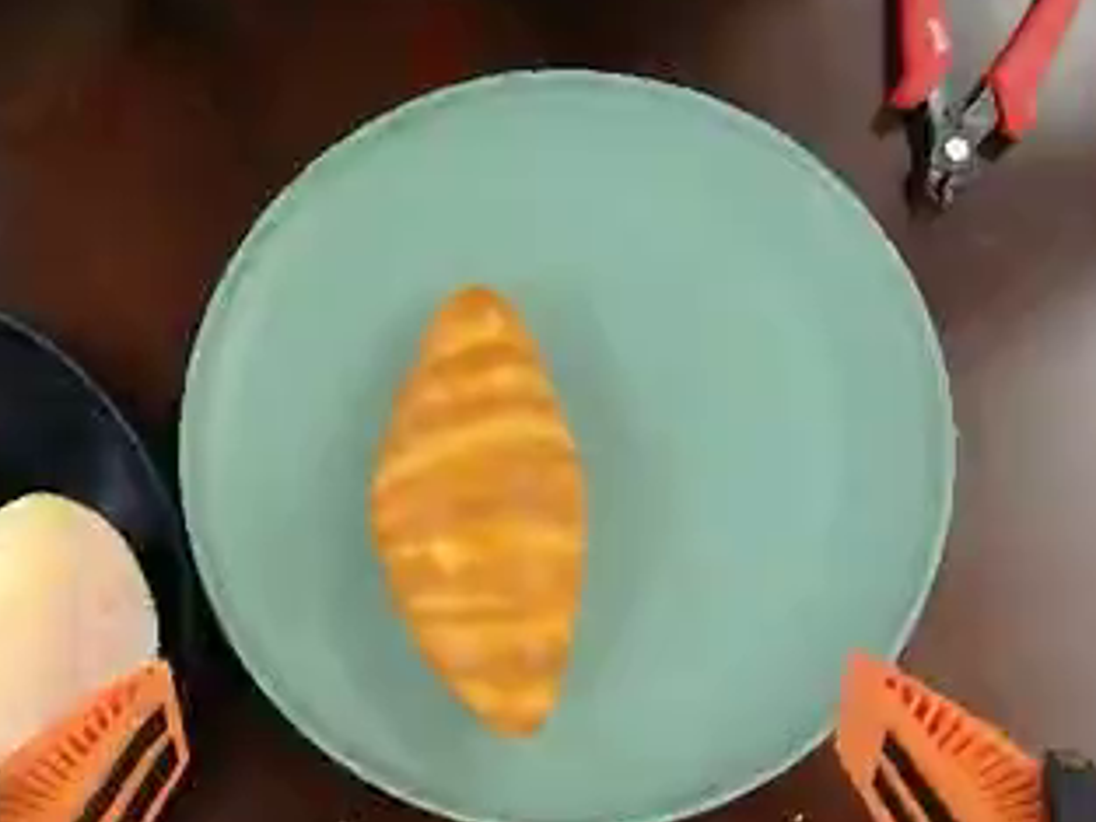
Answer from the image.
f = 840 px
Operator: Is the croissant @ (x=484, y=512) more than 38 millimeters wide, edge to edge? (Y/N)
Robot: Y
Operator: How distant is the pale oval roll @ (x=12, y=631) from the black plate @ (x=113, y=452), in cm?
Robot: Straight line: 7.7 centimeters.
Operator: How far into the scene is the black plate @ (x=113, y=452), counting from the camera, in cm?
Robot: Estimated at 29.5 centimeters.
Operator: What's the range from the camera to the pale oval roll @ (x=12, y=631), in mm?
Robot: Looks like 241 millimeters.
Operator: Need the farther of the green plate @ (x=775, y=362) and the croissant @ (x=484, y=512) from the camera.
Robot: The green plate is more distant.
